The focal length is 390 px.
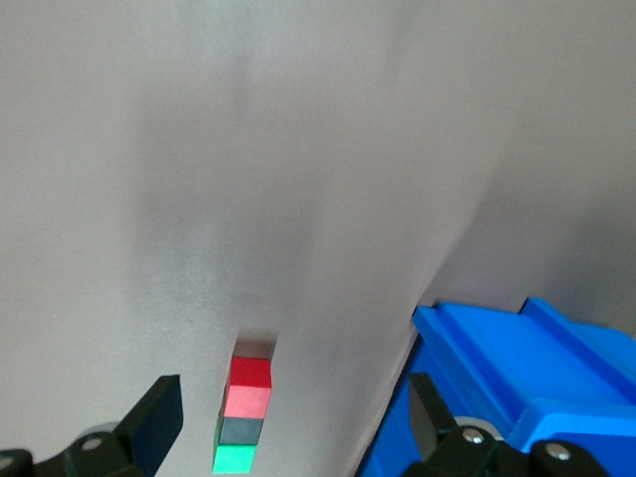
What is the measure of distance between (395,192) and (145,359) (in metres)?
0.252

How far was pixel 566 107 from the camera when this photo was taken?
30.4 cm

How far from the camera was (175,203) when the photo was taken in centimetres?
27.7

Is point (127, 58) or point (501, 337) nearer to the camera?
point (127, 58)

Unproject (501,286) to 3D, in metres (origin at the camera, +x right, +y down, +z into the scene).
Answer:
(0.174, 0.045, 0.368)

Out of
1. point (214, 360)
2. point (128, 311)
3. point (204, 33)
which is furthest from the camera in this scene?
point (214, 360)

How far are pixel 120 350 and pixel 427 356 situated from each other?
265 millimetres

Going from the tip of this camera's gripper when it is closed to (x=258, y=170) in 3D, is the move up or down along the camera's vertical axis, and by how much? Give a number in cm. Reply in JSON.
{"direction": "up", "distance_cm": 11.0}

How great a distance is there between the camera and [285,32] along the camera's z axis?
0.805 feet

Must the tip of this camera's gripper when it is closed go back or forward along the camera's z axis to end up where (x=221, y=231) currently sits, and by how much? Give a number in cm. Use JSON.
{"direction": "forward", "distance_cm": 12.9}

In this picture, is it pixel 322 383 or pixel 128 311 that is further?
pixel 322 383

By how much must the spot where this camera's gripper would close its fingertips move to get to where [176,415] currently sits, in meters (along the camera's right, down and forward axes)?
(-0.044, 0.007, -0.019)

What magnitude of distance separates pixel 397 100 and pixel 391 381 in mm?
271

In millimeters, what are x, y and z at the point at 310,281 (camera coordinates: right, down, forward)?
(-8, 35, 326)

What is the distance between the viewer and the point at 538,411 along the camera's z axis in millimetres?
216

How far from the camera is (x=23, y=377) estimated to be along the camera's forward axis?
31.3 centimetres

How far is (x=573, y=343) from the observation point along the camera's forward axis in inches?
12.80

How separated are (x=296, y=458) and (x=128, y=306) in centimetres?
25.0

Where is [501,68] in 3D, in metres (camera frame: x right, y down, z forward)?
(0.133, -0.127, 0.281)

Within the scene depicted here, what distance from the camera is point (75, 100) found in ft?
0.785

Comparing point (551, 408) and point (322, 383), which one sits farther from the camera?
point (322, 383)

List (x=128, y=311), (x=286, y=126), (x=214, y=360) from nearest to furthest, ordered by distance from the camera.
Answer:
(x=286, y=126), (x=128, y=311), (x=214, y=360)

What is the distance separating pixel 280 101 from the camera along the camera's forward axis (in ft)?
0.861

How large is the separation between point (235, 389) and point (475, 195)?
0.255 m

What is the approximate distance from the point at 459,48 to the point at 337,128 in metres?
0.103

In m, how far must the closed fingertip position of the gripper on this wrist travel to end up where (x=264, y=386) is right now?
0.172

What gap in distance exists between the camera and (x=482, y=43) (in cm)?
27.1
